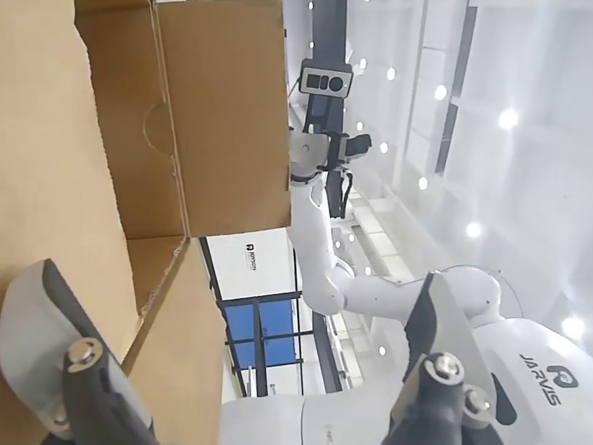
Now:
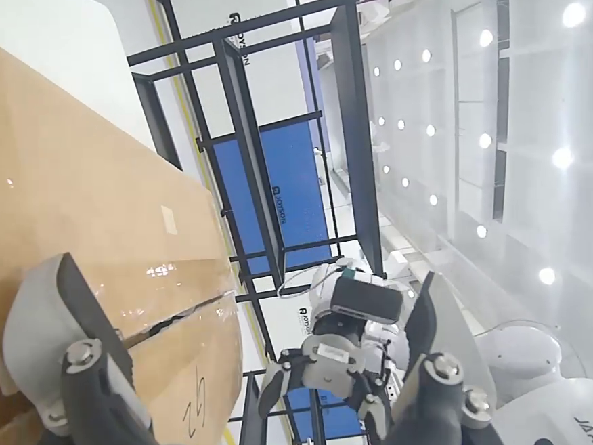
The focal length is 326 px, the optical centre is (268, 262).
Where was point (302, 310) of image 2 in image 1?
[249, 246]
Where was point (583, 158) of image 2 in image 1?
[526, 121]
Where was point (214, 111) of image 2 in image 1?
hidden
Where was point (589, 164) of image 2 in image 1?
[531, 129]
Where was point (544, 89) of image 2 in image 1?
[504, 47]
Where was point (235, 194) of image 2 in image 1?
hidden
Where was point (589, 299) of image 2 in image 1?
[506, 254]
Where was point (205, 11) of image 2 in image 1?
out of view
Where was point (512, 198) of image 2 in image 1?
[456, 154]
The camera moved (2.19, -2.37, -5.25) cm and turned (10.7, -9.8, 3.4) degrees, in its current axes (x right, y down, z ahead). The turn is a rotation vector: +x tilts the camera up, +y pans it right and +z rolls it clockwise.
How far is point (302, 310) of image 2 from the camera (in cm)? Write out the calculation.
Match in image 1: (249, 246)
Lens distortion: small
Corrected for the turn = (249, 246) rotated by (-10.7, 9.8, -3.4) degrees = (306, 307)
Shift in x = 306 − 302 = 4 px, too small to triangulate
Depth ≈ 370.9 cm
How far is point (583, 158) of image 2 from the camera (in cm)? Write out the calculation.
Match in image 1: (526, 121)
Lens distortion: too large to triangulate
Depth ≈ 324.9 cm
